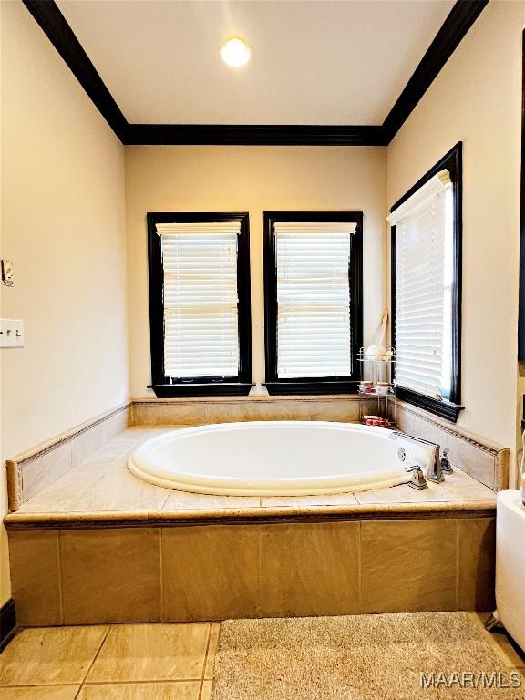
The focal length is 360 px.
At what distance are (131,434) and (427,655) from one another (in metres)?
1.94

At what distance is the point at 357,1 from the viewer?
1.57 meters

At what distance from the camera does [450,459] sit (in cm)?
182

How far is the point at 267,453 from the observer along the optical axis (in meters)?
2.41

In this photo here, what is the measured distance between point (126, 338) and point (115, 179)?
1.08 meters

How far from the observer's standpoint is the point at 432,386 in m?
2.03

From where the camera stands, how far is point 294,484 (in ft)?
4.95

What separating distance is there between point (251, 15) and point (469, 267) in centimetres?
151

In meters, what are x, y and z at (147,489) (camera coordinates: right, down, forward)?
(-0.51, 0.61, 1.59)

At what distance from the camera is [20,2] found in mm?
1466

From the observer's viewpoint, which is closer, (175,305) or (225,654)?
(225,654)

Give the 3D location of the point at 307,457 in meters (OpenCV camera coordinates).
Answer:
(0.30, 0.71, 2.39)

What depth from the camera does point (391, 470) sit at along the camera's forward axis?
1.61 metres

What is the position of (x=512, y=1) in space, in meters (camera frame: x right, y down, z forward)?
(0.95, -1.33, 1.38)

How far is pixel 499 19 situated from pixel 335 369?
1967 millimetres

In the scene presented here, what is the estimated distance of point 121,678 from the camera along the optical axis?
1.21 meters

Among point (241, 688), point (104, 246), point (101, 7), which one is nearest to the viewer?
point (241, 688)

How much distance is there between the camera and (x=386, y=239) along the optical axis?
2.66 m

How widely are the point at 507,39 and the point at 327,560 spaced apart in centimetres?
214

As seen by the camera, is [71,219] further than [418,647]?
Yes

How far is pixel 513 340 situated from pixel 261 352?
161cm

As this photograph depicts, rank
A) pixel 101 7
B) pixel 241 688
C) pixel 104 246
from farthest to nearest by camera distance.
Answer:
pixel 104 246 > pixel 101 7 > pixel 241 688

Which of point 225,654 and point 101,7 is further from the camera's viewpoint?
point 101,7
